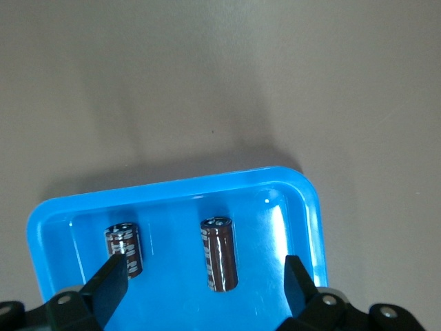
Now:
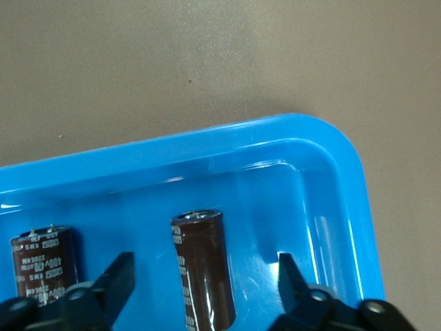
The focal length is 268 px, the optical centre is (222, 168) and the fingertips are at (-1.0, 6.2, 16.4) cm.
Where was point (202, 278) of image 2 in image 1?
[219, 260]
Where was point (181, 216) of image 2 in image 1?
[206, 221]
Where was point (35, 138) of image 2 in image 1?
[110, 166]
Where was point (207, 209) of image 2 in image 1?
[222, 216]
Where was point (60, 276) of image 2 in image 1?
[134, 254]
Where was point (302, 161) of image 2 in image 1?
[284, 190]
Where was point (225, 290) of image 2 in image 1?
[232, 267]
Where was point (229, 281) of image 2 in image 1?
[234, 261]
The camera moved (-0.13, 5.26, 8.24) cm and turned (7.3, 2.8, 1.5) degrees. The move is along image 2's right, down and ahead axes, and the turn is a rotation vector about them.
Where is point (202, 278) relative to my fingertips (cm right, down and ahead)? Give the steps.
Same point in image 1: (219, 260)
Lens distortion: small
Corrected for the turn = (219, 260) rotated by (-7.3, -2.8, -1.5) degrees = (208, 301)
Disparity in y = 301 − 278 = 23 px
Pixels from centre = 301 − 168 = 133 px
Depth = (focal length × move down − pixels from centre × move ahead) / disparity = (268 × 5.26 − 133 × 8.24) / 23 = (1409.68 − 1095.92) / 23 = 313.76 / 23 = 13.6 cm
Right of the camera = (x − centre x) × depth / focal length = (202 − 222) × 13.6 / 268 = -1.0 cm
Down from the camera = (y − centre y) × depth / focal length = (278 − 168) × 13.6 / 268 = 5.6 cm
Offset = (right, down, depth) − fingertips = (-1.0, 5.6, 13.6) − (-1.0, 6.2, 16.4) = (0.0, -0.6, -2.8) cm
Would the fingertips close on that exact spot? maybe
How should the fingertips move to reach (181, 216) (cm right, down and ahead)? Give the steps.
Same point in image 1: (206, 221)
Lens distortion: small
Corrected for the turn = (206, 221) rotated by (-7.3, -2.8, -1.5) degrees = (194, 259)
Disparity in y = 259 − 216 = 43 px
Pixels from centre = 259 − 168 = 91 px
Depth = (focal length × move down − pixels from centre × move ahead) / disparity = (268 × 5.26 − 91 × 8.24) / 43 = (1409.68 − 749.84) / 43 = 659.84 / 43 = 15.3 cm
Right of the camera = (x − centre x) × depth / focal length = (181 − 222) × 15.3 / 268 = -2.3 cm
Down from the camera = (y − centre y) × depth / focal length = (216 − 168) × 15.3 / 268 = 2.7 cm
Offset = (right, down, depth) − fingertips = (-2.3, 2.7, 15.3) − (-1.0, 6.2, 16.4) = (-1.3, -3.5, -1.1) cm
Would the fingertips close on that exact spot? no
